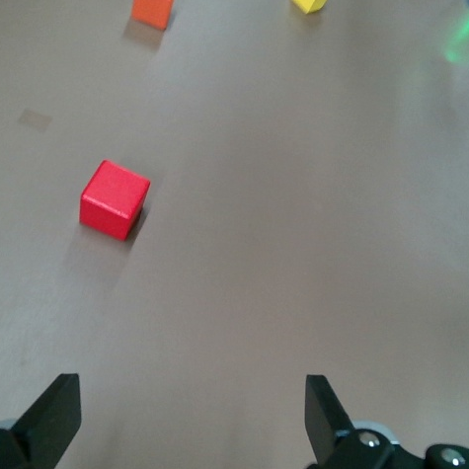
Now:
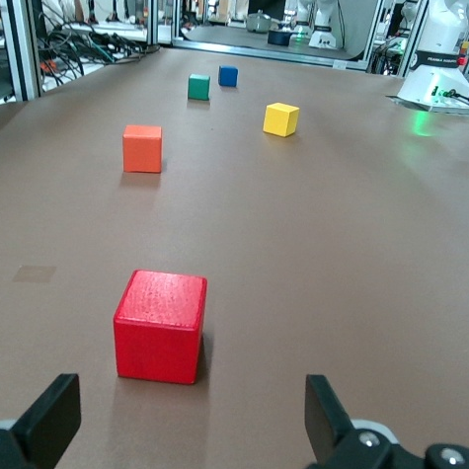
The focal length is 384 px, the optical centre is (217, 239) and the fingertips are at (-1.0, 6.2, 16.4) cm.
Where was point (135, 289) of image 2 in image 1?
[100, 177]
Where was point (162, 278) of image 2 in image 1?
[120, 173]
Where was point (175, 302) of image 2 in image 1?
[123, 195]
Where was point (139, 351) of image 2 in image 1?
[93, 216]
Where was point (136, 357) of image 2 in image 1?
[91, 218]
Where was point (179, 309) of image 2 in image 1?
[124, 201]
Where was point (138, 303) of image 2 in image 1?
[99, 188]
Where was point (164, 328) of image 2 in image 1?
[111, 211]
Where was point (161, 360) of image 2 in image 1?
[106, 224]
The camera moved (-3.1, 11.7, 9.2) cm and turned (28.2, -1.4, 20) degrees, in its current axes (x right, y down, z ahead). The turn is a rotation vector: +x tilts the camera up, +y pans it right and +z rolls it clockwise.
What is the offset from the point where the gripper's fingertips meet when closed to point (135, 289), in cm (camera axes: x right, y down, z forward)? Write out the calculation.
Match in image 1: (100, 177)
Lens distortion: small
Corrected for the turn = (100, 177) rotated by (-28.2, 1.4, -20) degrees = (122, 414)
Shift in y = 414 - 289 = 125 px
Pixels from centre = 414 - 239 = 175 px
Depth = (focal length * move down - pixels from centre * move ahead) / shift = (384 * 11.7 - 175 * 9.2) / 125 = (4492.8 - 1610) / 125 = 2882.8 / 125 = 23.1 cm
Right of the camera = (x - centre x) * depth / focal length = (135 - 217) * 23.1 / 384 = -4.9 cm
Down from the camera = (y - centre y) * depth / focal length = (289 - 239) * 23.1 / 384 = 3.0 cm
From the fingertips = (right, down, depth) - fingertips = (-4.9, 3.0, 23.1) - (-1.0, 6.2, 16.4) = (-3.9, -3.2, 6.7) cm
Between the fingers? no
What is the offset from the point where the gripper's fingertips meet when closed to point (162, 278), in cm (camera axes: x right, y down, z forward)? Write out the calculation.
Match in image 1: (120, 173)
Lens distortion: small
Corrected for the turn = (120, 173) rotated by (-28.2, 1.4, -20) degrees = (141, 402)
Shift in y = 402 - 278 = 124 px
Pixels from centre = 402 - 239 = 163 px
Depth = (focal length * move down - pixels from centre * move ahead) / shift = (384 * 11.7 - 163 * 9.2) / 124 = (4492.8 - 1499.6) / 124 = 2993.2 / 124 = 24.1 cm
Right of the camera = (x - centre x) * depth / focal length = (162 - 217) * 24.1 / 384 = -3.5 cm
Down from the camera = (y - centre y) * depth / focal length = (278 - 239) * 24.1 / 384 = 2.4 cm
From the fingertips = (right, down, depth) - fingertips = (-3.5, 2.4, 24.1) - (-1.0, 6.2, 16.4) = (-2.5, -3.8, 7.7) cm
Between the fingers? no
